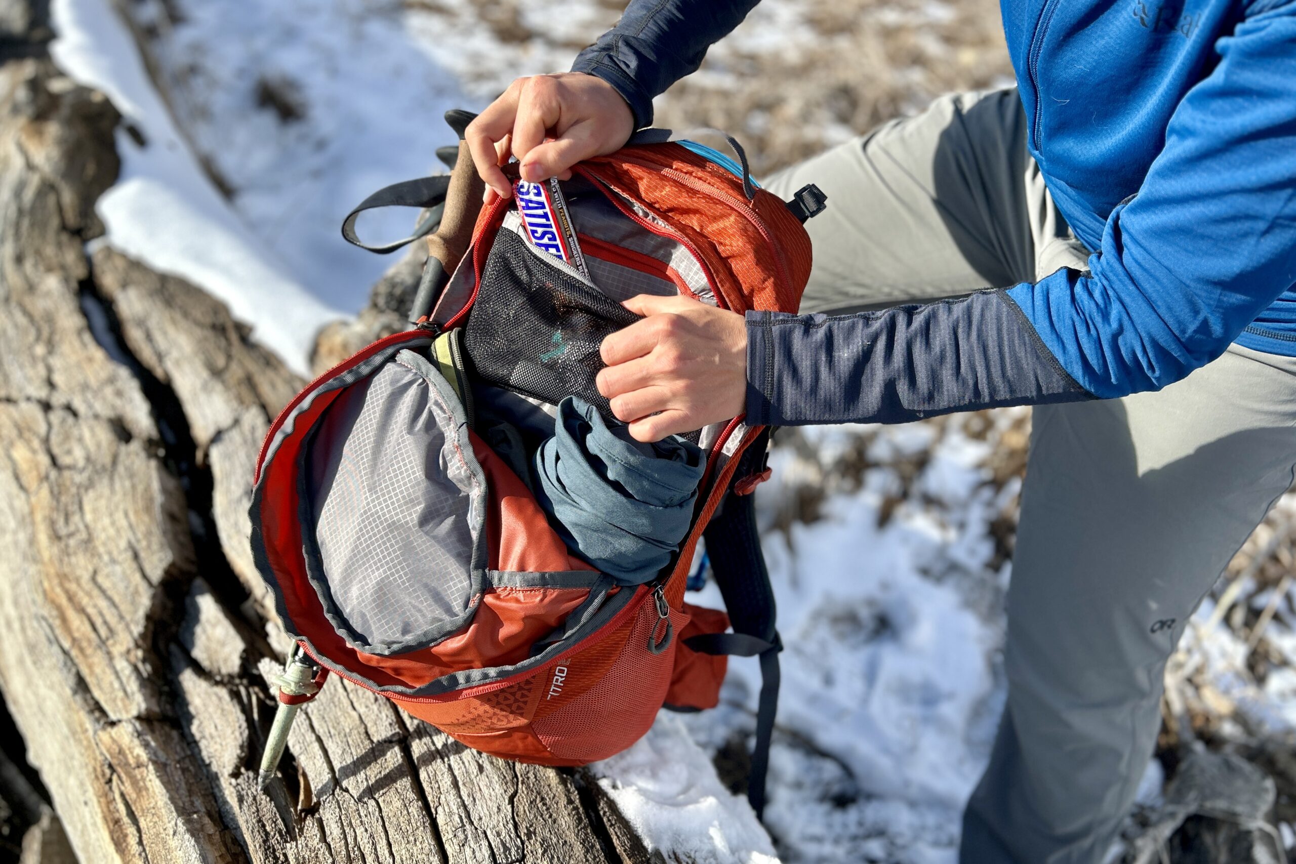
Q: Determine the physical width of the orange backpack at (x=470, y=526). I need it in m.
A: Close to 0.322 meters.
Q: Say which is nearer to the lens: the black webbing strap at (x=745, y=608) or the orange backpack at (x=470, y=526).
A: The closer one is the orange backpack.
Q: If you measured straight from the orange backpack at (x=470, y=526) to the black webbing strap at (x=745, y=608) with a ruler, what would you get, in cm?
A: I get 24.3 centimeters.
